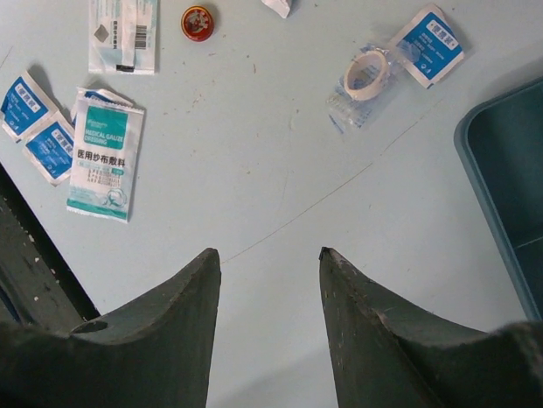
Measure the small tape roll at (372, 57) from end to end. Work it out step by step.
Real size ≈ 3.9 cm
Edges: (357, 100), (375, 50)
Apparent size = √((375 - 357)² + (100 - 50)²) = 53 px
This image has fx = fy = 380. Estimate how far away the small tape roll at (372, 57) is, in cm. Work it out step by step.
Depth = focal length · real size / apparent size = 380 · 3.9 / 53 = 28.0 cm
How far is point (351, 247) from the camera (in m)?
0.317
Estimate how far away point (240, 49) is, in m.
0.306
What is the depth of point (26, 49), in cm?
32.7
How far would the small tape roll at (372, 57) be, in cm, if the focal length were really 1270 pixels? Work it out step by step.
Depth = focal length · real size / apparent size = 1270 · 3.9 / 53 = 93.5 cm
